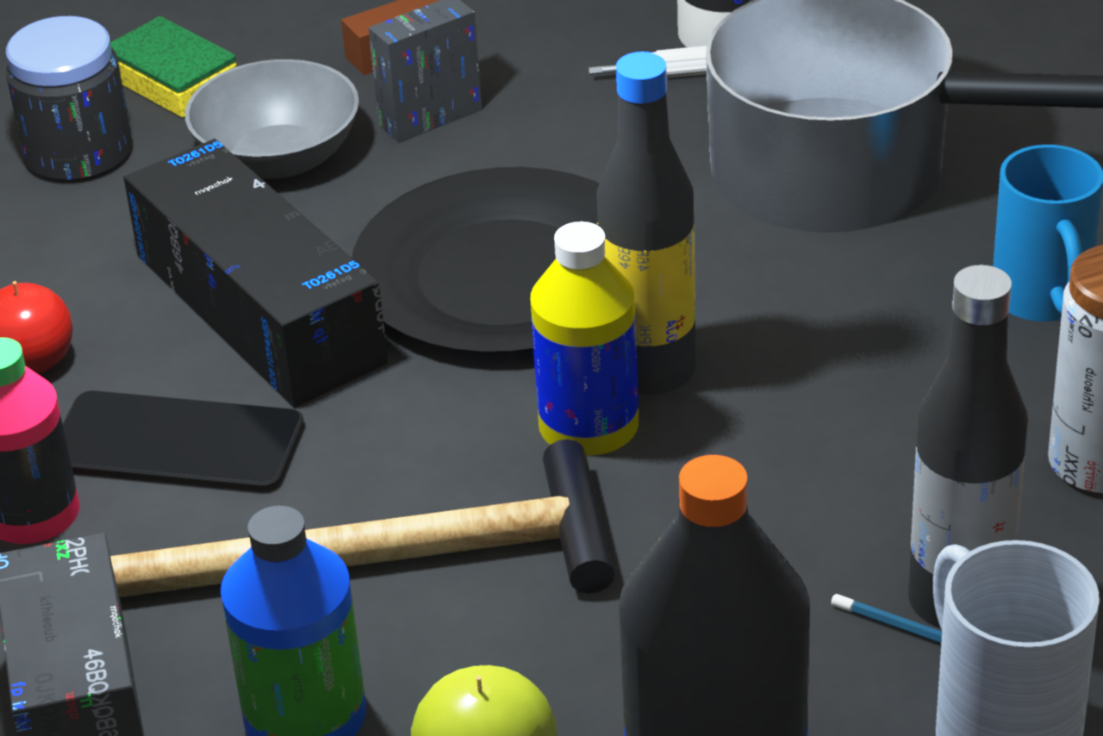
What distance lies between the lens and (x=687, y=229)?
5.345 ft

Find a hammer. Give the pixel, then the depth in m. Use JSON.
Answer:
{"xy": [419, 536], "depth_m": 1.570}

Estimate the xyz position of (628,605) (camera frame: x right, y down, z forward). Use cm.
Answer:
(3.5, 10.9, 120.7)

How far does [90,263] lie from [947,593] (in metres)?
0.72

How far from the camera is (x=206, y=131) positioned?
1.91 m

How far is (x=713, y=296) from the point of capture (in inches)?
69.74

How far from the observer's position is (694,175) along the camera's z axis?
1881 mm

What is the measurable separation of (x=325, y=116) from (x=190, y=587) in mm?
487

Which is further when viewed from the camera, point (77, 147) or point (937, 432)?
point (77, 147)

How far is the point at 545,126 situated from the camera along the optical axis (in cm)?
193.9

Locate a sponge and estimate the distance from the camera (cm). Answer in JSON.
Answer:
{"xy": [168, 63], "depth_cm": 197.5}

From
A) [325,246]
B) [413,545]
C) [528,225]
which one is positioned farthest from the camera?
[528,225]

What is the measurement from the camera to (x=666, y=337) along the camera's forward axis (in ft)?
5.47

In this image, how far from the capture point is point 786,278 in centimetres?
178.3

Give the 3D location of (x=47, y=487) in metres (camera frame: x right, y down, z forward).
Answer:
(-0.305, 0.072, 1.593)

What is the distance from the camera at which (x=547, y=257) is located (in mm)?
1808

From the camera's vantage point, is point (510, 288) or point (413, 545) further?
point (510, 288)

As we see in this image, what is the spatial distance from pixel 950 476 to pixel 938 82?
0.43m

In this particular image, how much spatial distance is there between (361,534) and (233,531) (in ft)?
0.30
